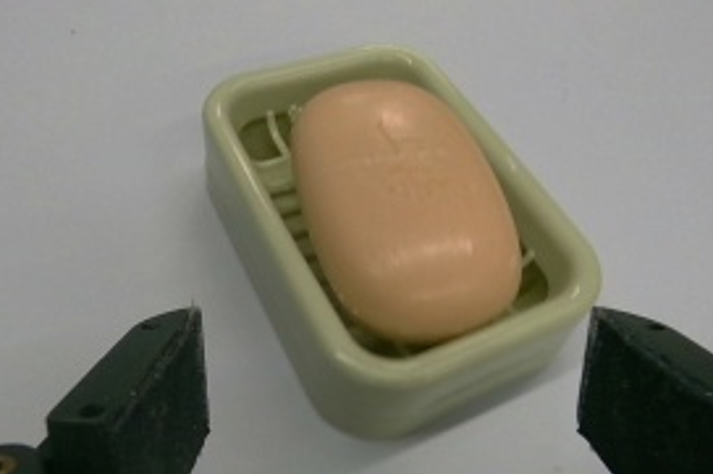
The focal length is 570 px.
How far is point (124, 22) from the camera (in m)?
0.25
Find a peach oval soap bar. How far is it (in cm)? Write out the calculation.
Position in the image: (399, 192)
Opposite edges: (313, 238), (495, 177)
Span in the image = sqrt((495 - 313)**2 + (238 - 177)**2) = 192 px
Actual span ~ 5.6 cm
Depth = focal length * actual span / span in the image = 570 * 5.6 / 192 = 16.6 cm
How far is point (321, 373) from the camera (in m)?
0.15
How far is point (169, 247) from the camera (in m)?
0.19
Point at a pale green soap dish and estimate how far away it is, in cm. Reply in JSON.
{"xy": [384, 386], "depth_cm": 13.7}
